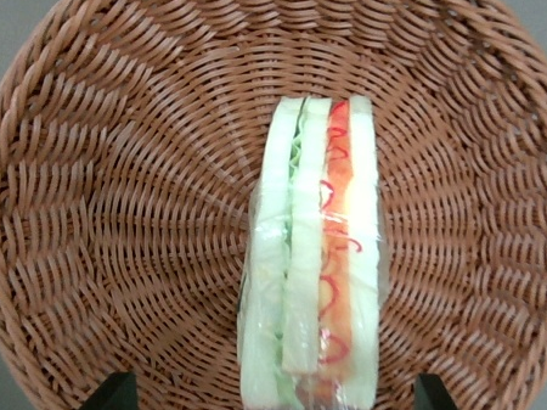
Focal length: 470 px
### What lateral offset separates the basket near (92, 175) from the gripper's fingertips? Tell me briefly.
10.7 centimeters left.

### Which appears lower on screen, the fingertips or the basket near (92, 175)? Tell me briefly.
In the photo, the fingertips appear lower than the basket near (92, 175).

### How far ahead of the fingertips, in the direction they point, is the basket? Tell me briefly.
10.4 centimeters along the approach axis.

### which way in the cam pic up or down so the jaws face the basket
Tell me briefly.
Shift up, then it points at the basket.

